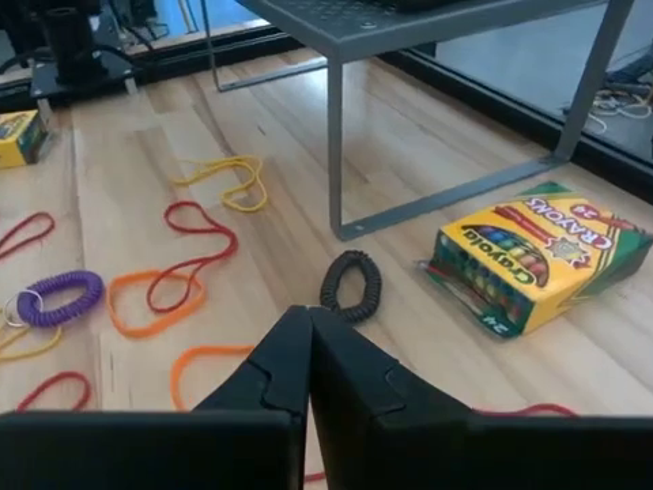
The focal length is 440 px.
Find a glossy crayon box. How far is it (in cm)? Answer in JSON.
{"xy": [531, 256], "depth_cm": 24.7}
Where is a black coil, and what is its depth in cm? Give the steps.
Pixel: (359, 315)
Endpoints: (328, 269), (379, 302)
Apparent size = √((379 − 328)² + (302 − 269)²) = 61 px
Physical size ≈ 3.8 cm
Depth = focal length × physical size / apparent size = 440 × 3.8 / 61 = 27.4 cm
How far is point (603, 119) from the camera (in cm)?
201.0
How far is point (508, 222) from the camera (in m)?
0.268
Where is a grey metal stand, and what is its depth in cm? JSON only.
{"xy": [308, 68], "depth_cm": 56.2}
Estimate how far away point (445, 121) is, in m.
0.428
